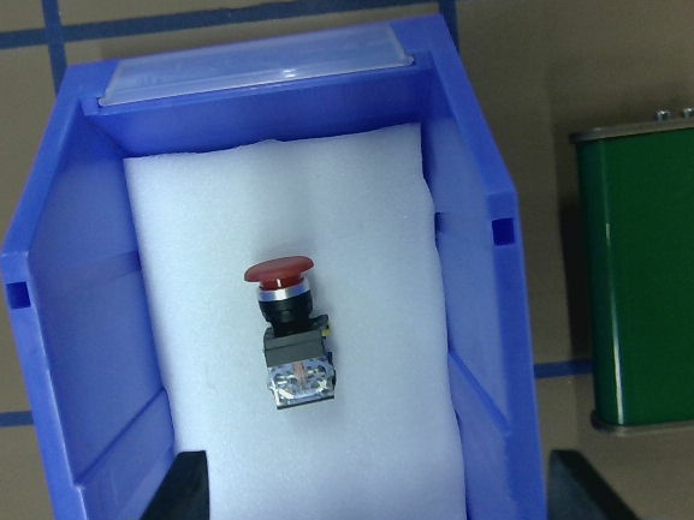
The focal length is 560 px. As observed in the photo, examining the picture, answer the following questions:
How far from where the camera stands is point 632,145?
0.907 ft

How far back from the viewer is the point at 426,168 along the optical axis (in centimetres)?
32.6

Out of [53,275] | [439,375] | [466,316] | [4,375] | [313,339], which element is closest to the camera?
[53,275]

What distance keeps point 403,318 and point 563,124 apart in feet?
0.51

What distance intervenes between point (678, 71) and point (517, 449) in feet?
0.86

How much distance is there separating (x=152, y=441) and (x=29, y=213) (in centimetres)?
14.4

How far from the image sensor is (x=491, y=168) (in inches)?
8.61

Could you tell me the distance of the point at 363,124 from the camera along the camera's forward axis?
1.031 ft

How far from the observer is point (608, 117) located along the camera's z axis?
1.129ft

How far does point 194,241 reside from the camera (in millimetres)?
323

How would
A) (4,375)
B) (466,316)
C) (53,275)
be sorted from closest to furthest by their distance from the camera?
(53,275)
(466,316)
(4,375)

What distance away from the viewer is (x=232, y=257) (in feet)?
1.06

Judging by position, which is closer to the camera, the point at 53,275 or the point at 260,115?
the point at 53,275

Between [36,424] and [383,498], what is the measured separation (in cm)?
20.9

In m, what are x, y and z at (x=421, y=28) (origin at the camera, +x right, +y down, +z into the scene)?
(0.038, -0.118, 0.285)

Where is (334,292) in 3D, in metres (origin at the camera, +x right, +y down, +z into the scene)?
(-0.007, 0.019, 0.329)

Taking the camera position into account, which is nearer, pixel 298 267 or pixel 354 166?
pixel 298 267

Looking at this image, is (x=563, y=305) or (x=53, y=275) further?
(x=563, y=305)

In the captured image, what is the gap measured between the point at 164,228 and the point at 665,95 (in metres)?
0.31

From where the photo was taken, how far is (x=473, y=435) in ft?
0.96

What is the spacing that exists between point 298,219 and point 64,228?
12.4cm

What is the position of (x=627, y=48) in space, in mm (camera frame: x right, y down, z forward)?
(170, -128, 340)

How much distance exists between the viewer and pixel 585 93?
0.34m
